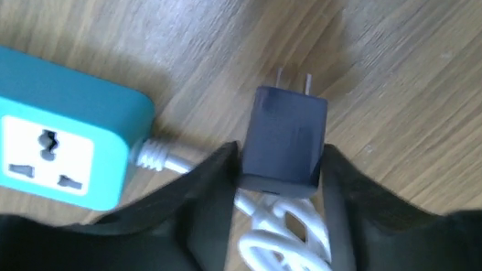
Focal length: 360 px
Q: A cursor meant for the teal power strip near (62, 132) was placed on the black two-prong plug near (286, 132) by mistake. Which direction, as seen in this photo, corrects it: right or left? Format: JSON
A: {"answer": "left"}
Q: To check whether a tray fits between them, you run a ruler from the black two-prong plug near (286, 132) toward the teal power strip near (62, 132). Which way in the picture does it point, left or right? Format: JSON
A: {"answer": "left"}
